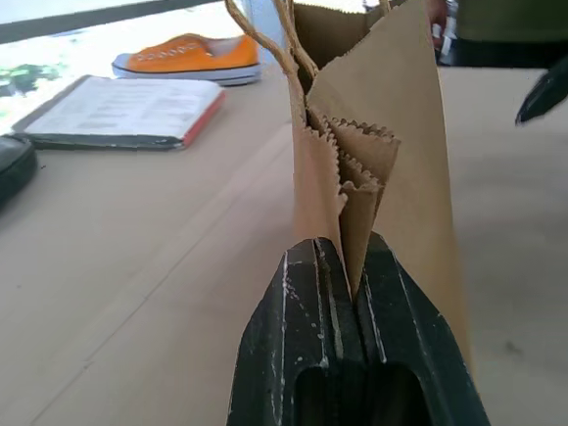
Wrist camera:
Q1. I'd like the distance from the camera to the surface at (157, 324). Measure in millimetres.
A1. 223 millimetres, roughly.

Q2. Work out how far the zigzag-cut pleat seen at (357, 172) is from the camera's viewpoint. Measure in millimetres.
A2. About 69 millimetres from the camera.

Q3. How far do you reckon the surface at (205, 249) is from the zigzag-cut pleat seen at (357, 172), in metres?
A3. My estimate is 0.222 metres.

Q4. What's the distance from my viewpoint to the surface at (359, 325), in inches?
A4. I'd estimate 2.4 inches.

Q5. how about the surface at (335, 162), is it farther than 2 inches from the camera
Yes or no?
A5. yes

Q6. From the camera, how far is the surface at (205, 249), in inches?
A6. 10.9 inches, roughly.

